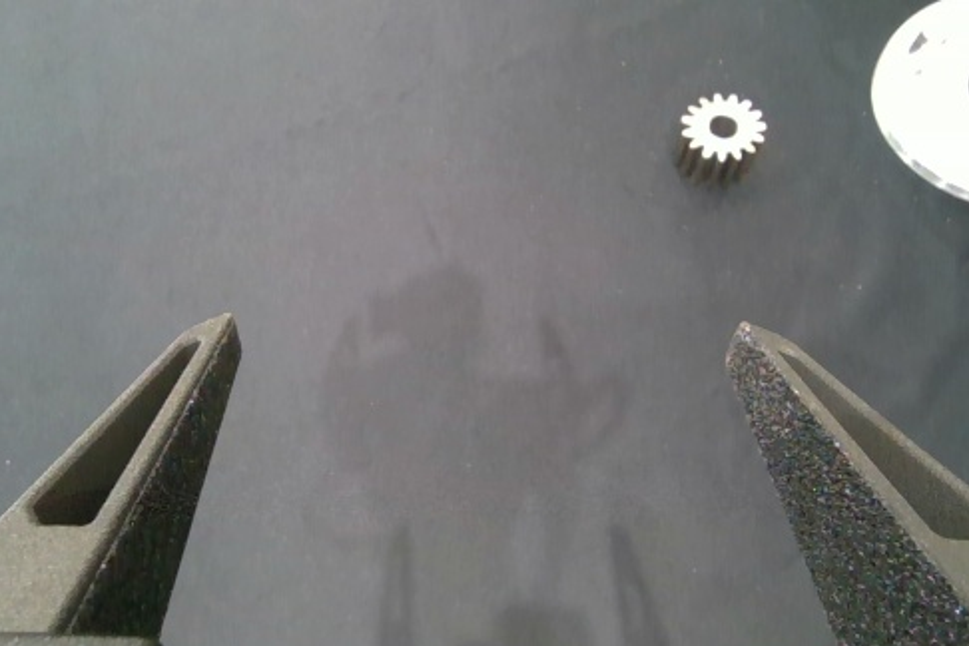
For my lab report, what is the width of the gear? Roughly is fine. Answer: about 4 cm
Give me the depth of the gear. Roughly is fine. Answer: about 34 cm
